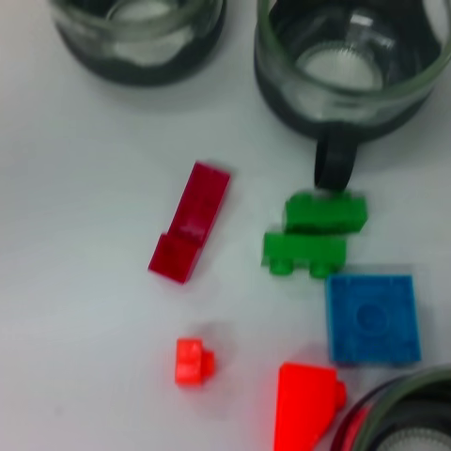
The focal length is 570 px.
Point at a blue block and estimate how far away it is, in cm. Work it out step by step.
Position in the image: (372, 318)
Edge pixels: (328, 319), (416, 319)
Span in the image = 416 - 328 = 88 px
Real span ≈ 3.4 cm
Distance from the camera = focal length * real span / span in the image = 570 * 3.4 / 88 = 22.0 cm
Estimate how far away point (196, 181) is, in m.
0.238
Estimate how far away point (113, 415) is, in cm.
22.0
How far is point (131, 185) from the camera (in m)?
0.250
